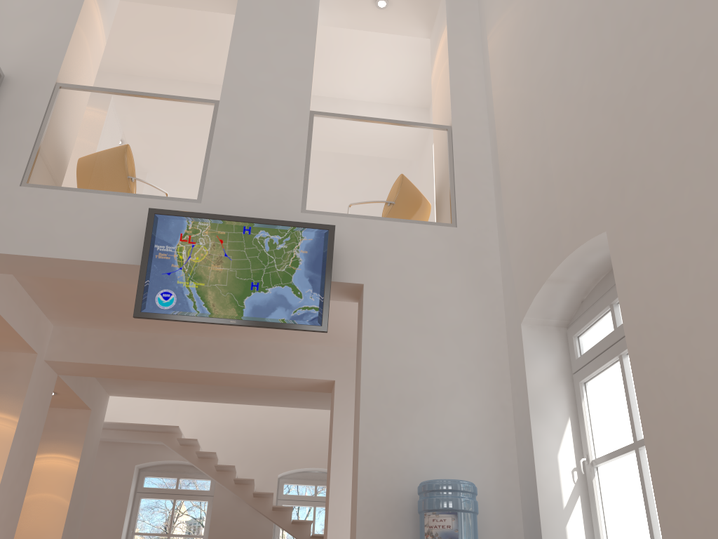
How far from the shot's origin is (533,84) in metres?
4.67

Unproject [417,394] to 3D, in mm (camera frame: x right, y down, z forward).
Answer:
(422, 902, 4481)

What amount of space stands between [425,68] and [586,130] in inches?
190

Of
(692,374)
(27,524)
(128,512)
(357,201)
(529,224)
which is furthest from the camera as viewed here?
(128,512)

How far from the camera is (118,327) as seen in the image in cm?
686

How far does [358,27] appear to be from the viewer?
711 centimetres

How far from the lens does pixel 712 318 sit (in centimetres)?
245

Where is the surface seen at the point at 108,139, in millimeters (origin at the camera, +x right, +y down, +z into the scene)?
(-2095, -1087, 5196)

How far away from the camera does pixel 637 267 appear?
302cm

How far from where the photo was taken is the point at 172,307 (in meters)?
4.47

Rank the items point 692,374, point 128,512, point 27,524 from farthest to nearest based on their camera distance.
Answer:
1. point 128,512
2. point 27,524
3. point 692,374

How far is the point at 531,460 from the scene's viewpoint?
4112 millimetres

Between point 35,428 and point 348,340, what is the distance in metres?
3.46

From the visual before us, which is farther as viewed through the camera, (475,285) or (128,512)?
(128,512)

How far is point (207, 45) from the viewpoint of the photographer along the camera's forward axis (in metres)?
7.93

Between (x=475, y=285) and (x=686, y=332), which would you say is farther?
(x=475, y=285)

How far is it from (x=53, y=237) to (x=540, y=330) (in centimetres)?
369

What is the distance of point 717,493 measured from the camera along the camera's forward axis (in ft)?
7.66

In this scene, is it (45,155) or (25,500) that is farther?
(25,500)

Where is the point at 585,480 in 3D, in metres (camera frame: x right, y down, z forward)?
(1.47, 1.37, 4.04)

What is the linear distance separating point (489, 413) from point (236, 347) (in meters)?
3.44

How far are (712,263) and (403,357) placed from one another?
248cm

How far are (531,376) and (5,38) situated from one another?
5.30 metres
